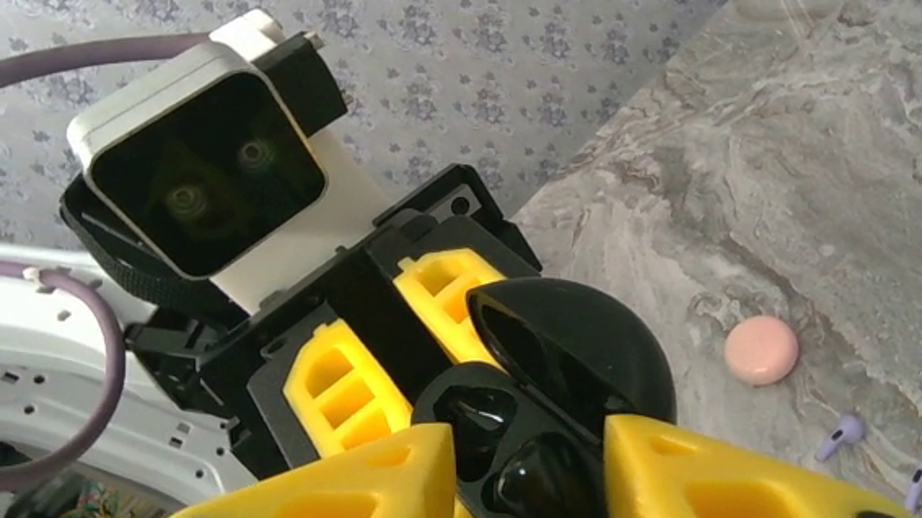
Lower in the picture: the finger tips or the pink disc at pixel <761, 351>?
the finger tips

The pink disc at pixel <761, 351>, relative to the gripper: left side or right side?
right

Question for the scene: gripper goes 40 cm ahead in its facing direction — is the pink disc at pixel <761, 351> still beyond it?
no

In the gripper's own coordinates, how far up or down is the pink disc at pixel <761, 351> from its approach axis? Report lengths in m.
0.196 m down

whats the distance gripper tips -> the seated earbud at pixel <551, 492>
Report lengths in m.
about 0.008 m

